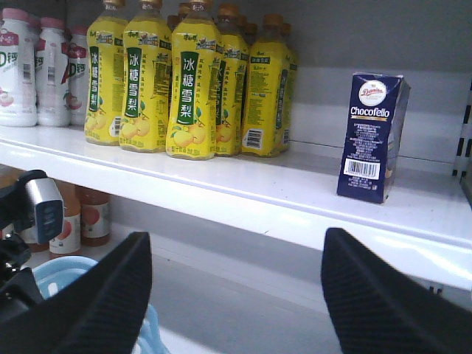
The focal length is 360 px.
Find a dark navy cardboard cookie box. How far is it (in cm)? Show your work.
Location: (379, 96)
Endpoints: (365, 199), (382, 75)
Apparent size = sqrt((382 - 365)^2 + (199 - 75)^2) = 125 px
True size ≈ 11.3 cm
Distance from the camera = focal length * true size / apparent size = 360 * 11.3 / 125 = 32.5 cm
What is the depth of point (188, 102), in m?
0.461
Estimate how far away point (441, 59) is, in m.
0.537
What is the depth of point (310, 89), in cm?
63.0
